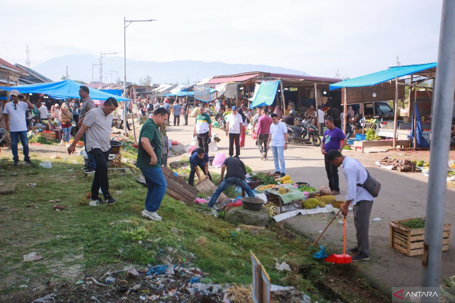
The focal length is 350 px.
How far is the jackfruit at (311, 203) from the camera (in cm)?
750.8
